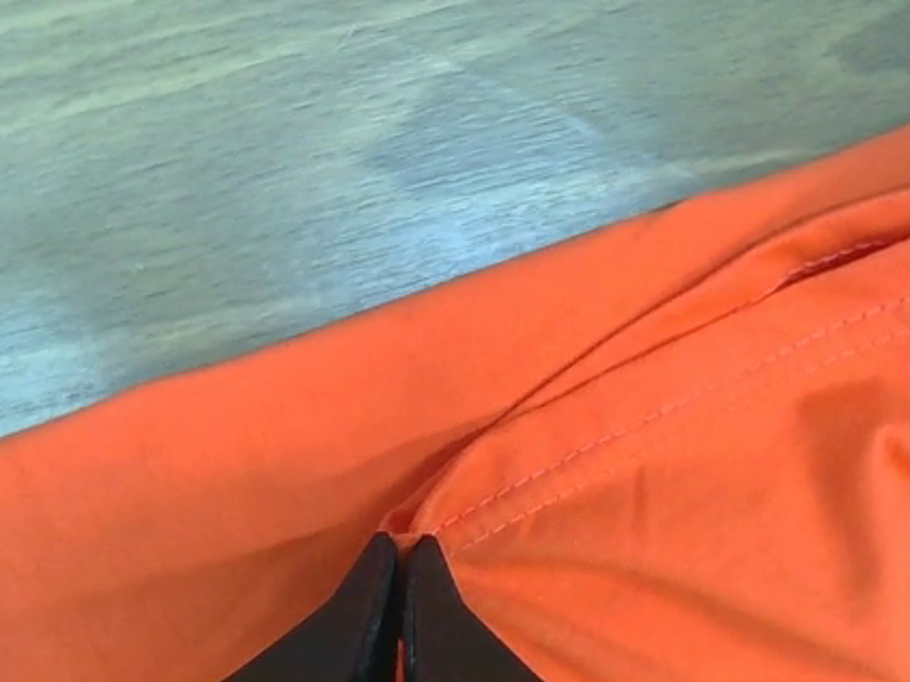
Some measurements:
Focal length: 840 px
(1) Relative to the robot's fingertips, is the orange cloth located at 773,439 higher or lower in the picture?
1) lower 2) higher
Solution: 2
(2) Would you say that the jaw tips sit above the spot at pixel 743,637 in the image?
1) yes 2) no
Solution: 1
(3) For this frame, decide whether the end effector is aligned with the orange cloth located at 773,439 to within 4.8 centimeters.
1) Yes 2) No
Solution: 2
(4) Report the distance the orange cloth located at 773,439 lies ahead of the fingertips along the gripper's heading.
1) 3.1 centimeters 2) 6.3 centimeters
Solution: 1
